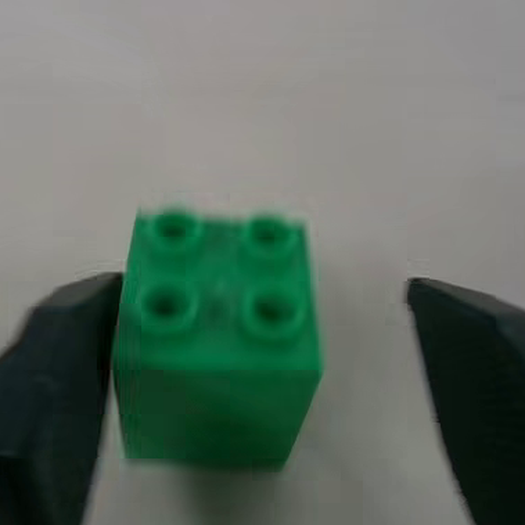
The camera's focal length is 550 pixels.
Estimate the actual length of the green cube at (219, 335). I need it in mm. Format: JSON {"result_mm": 47}
